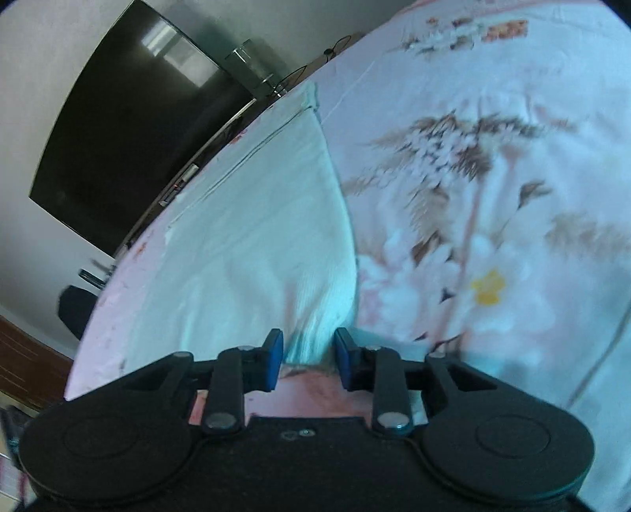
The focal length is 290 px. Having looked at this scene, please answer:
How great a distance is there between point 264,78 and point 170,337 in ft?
3.669

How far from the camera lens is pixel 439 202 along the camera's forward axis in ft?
0.511

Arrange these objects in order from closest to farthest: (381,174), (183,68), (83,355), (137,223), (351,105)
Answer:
(381,174) < (351,105) < (83,355) < (183,68) < (137,223)

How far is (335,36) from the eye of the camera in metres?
0.982

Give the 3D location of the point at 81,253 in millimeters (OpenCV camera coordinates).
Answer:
(-1655, -102, 1672)

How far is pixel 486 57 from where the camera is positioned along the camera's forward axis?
0.196 meters

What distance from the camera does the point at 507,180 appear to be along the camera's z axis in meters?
0.130

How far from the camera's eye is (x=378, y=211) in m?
0.185

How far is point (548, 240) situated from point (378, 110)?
8.97 inches

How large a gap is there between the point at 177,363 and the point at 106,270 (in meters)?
2.286

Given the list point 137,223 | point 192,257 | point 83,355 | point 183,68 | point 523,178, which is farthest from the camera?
point 137,223

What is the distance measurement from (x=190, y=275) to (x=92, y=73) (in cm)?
112.5

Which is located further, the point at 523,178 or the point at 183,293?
the point at 183,293

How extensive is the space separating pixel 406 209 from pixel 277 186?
0.562 feet

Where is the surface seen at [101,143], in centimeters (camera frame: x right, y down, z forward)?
(-90.3, -54.1, 95.9)

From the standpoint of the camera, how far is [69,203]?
111.6 cm

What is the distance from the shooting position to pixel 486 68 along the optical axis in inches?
7.45

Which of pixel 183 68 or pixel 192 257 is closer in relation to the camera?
pixel 192 257

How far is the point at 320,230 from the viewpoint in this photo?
213 millimetres

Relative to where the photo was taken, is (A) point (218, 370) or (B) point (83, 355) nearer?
(A) point (218, 370)

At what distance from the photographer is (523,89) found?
148 millimetres

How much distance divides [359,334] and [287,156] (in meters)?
0.262

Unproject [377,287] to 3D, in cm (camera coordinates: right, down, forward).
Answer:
(3.7, 1.1, 15.4)
